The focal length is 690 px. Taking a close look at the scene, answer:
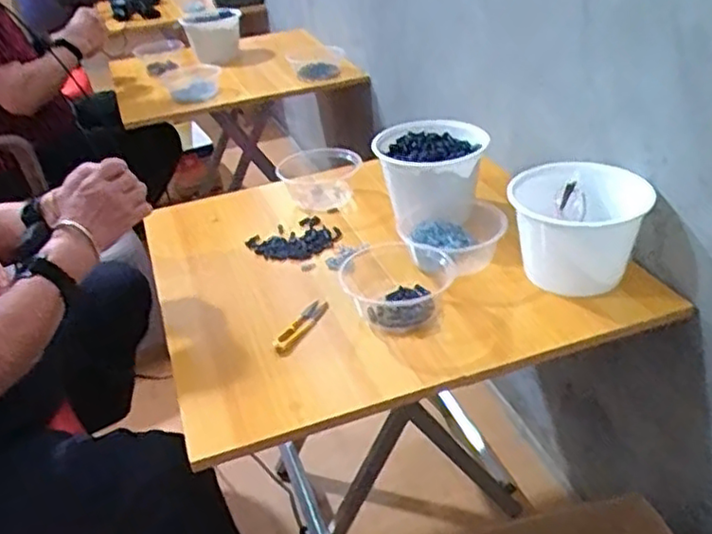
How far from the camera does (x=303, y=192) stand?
1.20m

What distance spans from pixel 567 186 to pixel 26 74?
5.041 feet

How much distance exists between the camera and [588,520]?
37.11 inches

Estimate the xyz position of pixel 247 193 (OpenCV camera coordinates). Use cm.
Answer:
(-19.9, -13.4, 126.8)

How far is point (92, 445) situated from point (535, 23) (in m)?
0.84

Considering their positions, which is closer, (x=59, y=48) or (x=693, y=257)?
(x=693, y=257)

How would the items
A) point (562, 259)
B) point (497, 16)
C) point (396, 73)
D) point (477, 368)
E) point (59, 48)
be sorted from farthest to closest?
point (59, 48) → point (396, 73) → point (497, 16) → point (562, 259) → point (477, 368)

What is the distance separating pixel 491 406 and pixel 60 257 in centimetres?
93.5

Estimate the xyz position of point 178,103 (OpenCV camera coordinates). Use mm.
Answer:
(-460, -423, 1793)

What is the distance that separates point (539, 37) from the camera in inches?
40.03

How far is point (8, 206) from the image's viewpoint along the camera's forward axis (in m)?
1.09

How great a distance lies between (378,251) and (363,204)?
0.672ft

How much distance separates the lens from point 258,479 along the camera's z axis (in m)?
1.28

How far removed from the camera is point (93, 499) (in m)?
0.81

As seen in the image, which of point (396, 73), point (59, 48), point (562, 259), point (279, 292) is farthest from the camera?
point (59, 48)

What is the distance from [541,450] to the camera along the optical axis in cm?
134.8

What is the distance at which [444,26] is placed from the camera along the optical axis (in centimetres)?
127.9

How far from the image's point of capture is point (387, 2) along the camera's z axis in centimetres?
153.3

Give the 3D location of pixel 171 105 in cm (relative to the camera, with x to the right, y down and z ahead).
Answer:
(-48.4, -42.5, 181.9)

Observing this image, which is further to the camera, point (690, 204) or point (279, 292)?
point (279, 292)

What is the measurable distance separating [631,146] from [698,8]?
19.1 centimetres

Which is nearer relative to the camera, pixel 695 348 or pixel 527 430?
pixel 695 348

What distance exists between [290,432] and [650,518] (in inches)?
20.34
